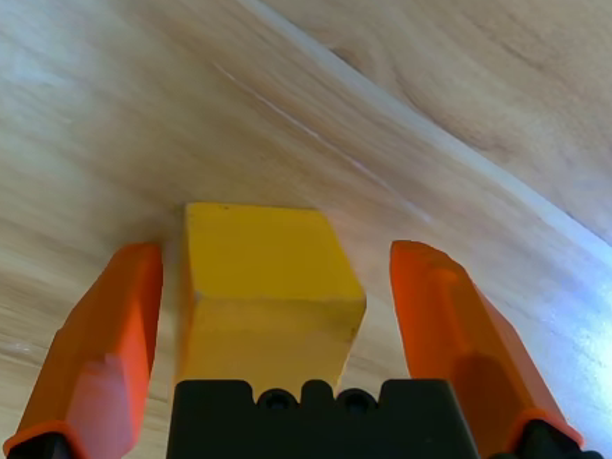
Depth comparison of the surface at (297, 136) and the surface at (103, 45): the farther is the surface at (297, 136).
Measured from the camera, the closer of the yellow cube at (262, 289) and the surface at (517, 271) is the yellow cube at (262, 289).
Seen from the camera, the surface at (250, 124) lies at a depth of 13.3 cm.
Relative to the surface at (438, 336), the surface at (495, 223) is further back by 4.9 cm.
